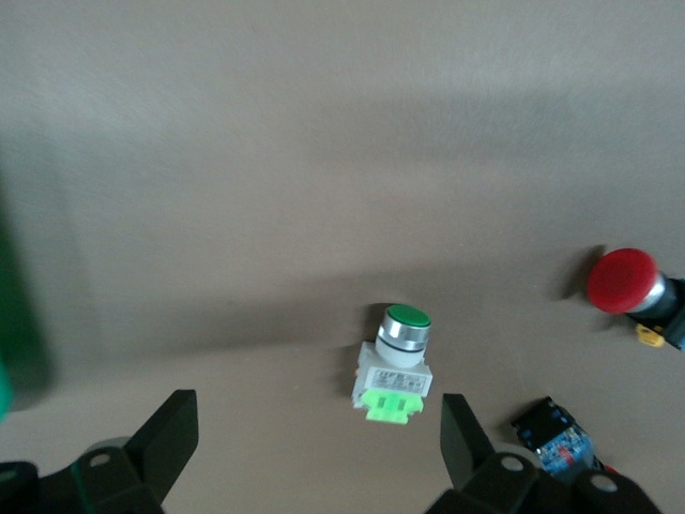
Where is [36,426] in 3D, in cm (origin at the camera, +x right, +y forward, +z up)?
(-18.7, 24.9, -10.0)

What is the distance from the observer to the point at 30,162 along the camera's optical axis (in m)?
0.203

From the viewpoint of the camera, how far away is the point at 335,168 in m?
0.215

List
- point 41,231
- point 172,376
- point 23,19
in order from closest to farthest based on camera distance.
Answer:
point 23,19, point 41,231, point 172,376

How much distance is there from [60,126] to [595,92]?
26.9 cm

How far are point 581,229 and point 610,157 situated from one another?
1.63 inches

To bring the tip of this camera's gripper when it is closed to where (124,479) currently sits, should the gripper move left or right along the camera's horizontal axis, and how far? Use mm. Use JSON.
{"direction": "left", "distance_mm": 41}

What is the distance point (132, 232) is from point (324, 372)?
0.135 metres

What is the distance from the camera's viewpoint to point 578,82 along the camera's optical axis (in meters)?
0.211

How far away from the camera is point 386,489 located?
0.290 m

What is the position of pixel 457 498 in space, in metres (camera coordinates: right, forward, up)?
(0.023, 0.086, -0.049)

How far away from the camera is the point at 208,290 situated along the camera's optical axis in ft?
0.759

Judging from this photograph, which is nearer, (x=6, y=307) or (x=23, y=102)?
(x=23, y=102)

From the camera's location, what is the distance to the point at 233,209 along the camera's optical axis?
0.716 ft

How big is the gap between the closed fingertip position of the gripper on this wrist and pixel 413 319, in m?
0.083

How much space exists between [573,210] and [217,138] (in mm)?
197

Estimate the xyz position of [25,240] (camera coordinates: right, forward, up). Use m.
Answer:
(-0.167, 0.214, 0.011)

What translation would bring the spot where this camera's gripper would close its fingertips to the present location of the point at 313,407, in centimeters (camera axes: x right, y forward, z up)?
(-1.0, 9.8, -3.0)

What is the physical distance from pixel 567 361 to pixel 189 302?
0.779 feet

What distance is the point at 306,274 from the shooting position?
0.233 m

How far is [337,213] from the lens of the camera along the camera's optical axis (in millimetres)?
223

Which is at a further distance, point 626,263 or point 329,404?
point 329,404

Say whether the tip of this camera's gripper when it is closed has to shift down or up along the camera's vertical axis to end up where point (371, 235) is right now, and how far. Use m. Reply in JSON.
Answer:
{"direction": "up", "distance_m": 0.077}

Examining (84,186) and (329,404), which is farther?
(329,404)

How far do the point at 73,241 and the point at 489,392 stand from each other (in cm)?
26.2

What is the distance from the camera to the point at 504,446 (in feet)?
0.912

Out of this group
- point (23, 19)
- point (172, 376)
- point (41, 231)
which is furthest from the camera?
point (172, 376)
